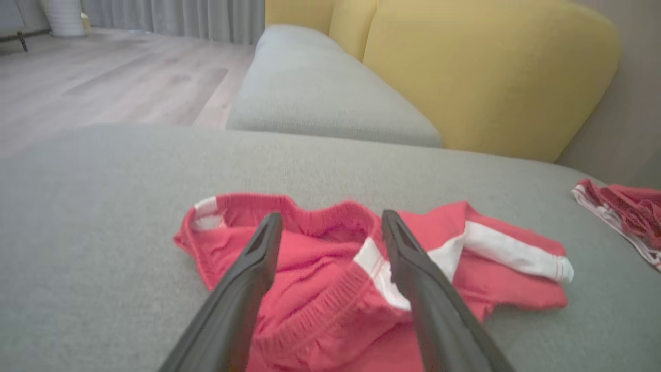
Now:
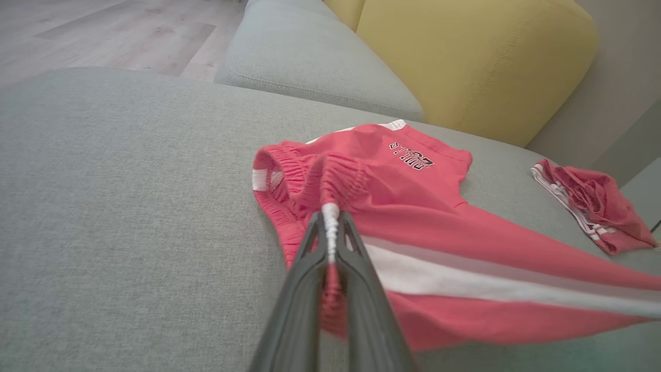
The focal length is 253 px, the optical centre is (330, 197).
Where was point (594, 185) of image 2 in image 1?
[650, 206]
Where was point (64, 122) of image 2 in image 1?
[68, 189]
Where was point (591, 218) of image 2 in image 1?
[653, 244]
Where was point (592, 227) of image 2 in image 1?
[655, 256]
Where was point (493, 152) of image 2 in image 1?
[525, 174]
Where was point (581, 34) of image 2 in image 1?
[602, 41]
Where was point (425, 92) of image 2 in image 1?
[439, 115]
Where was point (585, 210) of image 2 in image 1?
[644, 235]
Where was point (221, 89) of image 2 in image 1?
[231, 135]
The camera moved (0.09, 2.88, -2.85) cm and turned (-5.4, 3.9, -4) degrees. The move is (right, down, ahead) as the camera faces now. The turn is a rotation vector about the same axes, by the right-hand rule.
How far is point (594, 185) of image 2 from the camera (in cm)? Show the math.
In image 1: (650, 206)
Lens distortion: too large to triangulate
Depth ≈ 37.5 cm
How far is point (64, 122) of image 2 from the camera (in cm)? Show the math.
In image 1: (68, 189)
Lens distortion: too large to triangulate
Depth ≈ 24.7 cm
